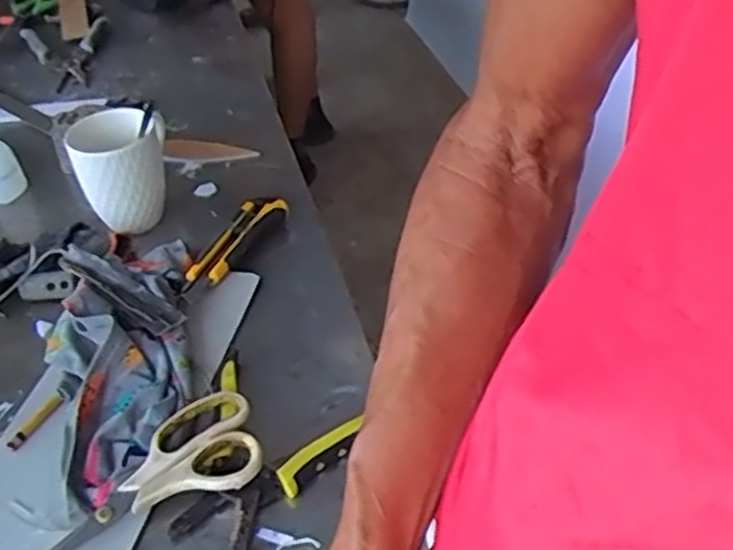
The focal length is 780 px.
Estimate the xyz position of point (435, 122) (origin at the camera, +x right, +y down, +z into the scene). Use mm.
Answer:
(216, -479, 2469)

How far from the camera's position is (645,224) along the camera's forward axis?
216 mm

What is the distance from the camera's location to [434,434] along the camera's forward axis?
37.5cm

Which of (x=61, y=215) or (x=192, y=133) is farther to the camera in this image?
(x=192, y=133)

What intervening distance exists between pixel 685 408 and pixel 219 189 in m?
0.651

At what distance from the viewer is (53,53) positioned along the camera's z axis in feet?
3.487

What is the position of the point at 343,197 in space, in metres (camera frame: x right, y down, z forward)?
(-0.065, -0.212, 2.136)

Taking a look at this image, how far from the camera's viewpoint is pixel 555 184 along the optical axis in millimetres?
411

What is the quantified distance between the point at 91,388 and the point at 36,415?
0.050m

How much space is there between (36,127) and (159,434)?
0.535 m

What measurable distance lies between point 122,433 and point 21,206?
373mm

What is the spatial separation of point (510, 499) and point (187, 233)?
21.93 inches

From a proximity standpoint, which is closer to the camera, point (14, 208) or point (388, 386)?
point (388, 386)

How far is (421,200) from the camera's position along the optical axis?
0.409m

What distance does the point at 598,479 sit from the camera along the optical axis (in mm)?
246

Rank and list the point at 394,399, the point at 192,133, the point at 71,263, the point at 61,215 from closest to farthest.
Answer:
the point at 394,399 < the point at 71,263 < the point at 61,215 < the point at 192,133

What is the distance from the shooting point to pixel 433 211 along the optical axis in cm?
40.2

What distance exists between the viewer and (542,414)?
0.891 ft

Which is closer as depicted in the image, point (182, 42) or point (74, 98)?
point (74, 98)

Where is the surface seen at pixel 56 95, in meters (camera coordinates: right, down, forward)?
(-0.405, -0.235, 0.997)

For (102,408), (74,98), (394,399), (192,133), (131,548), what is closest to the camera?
(394,399)

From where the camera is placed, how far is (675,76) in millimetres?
196
